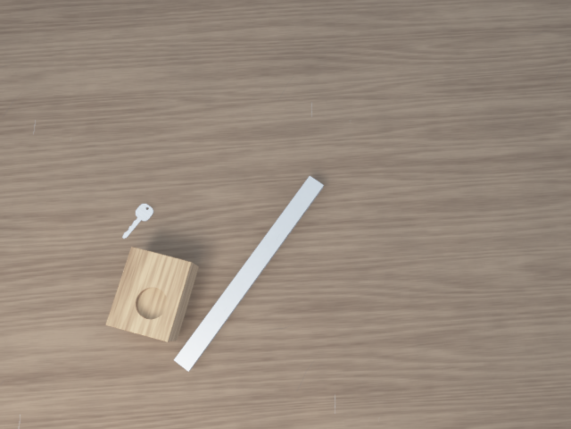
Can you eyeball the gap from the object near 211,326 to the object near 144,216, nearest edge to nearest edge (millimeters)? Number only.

132

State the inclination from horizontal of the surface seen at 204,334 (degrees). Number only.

0

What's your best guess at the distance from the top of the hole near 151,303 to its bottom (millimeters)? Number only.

9

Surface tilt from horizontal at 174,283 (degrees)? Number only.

0

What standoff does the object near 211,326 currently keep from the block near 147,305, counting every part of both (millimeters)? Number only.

13

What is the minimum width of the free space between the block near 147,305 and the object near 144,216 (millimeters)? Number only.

27

